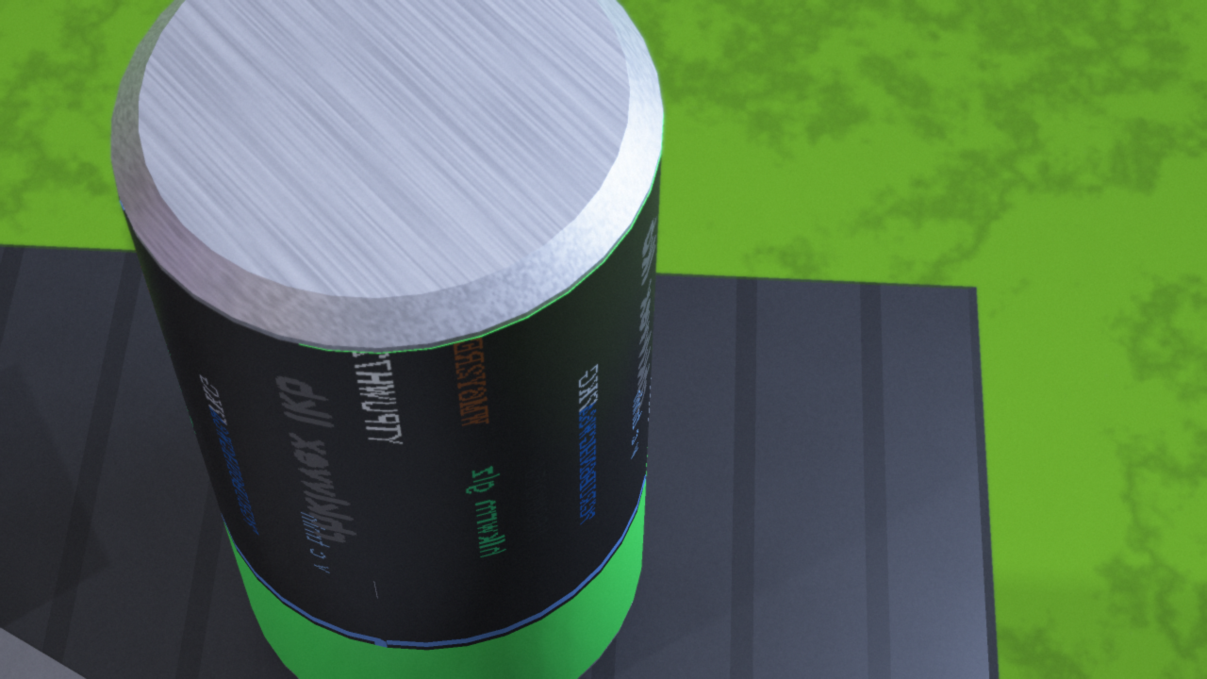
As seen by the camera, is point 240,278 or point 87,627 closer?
point 240,278

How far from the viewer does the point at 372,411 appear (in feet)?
0.792

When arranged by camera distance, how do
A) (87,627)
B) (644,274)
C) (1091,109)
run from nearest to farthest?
1. (644,274)
2. (87,627)
3. (1091,109)

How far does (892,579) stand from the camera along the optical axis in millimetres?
345

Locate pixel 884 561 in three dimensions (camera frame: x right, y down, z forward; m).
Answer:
(0.047, 0.037, 0.347)

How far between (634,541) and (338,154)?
0.332 feet

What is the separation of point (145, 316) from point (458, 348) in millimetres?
155

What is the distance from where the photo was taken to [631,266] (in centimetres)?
24.7

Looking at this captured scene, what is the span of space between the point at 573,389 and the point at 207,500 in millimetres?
119

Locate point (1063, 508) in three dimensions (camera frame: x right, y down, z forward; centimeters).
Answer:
(23.8, 8.8, 106.7)

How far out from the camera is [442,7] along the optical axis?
0.823 feet

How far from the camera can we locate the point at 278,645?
0.324 m

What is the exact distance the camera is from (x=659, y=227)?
1161 mm

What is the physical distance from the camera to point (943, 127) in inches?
47.27

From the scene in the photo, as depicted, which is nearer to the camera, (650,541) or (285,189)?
(285,189)

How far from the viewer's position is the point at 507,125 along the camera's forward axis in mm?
241

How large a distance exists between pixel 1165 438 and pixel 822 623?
2.604 ft

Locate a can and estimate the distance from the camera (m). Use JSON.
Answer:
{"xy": [408, 315], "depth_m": 0.229}
